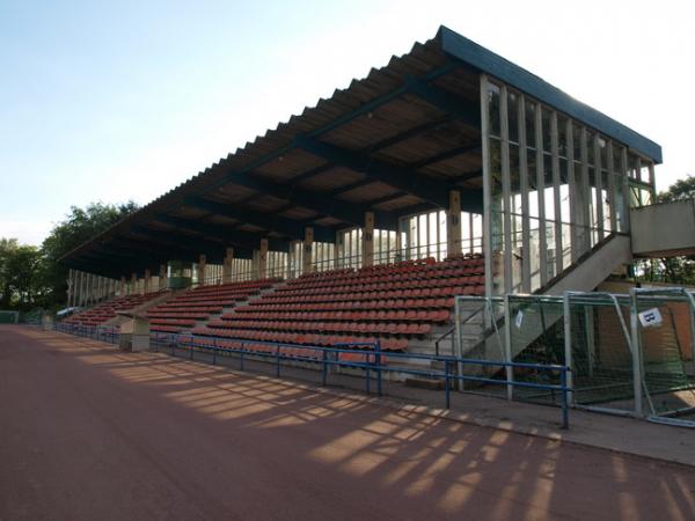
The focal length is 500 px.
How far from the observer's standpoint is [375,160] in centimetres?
1684

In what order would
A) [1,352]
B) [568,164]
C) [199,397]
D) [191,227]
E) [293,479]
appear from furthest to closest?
[191,227], [1,352], [568,164], [199,397], [293,479]

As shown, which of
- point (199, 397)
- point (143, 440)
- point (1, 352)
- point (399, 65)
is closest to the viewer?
point (143, 440)

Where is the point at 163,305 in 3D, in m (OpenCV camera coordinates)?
(-11.65, 2.83, 31.45)

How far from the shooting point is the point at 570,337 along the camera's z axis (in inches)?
305

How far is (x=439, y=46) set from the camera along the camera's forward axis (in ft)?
33.7

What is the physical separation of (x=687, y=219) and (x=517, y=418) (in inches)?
393

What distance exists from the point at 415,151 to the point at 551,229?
5676mm

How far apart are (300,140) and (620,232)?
32.1ft

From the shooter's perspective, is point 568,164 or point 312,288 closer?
point 568,164

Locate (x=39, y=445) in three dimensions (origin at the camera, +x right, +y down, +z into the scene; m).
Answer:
(-3.43, 2.06, 5.54)

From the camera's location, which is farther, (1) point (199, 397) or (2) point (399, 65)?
(2) point (399, 65)

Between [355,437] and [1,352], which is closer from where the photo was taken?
[355,437]

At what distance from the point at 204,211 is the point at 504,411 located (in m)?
18.4

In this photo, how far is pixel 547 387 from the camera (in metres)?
6.33

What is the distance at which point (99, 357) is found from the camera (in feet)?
53.4

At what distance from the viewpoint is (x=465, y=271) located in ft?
45.0

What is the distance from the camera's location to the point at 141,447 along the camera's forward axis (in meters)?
5.44

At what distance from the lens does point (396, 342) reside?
1138 centimetres

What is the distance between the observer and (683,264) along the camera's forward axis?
30.5m

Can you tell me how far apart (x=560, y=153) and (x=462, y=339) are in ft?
20.9

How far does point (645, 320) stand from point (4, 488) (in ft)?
25.0

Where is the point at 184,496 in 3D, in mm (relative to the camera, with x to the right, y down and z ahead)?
(-1318, 1909, 4016)
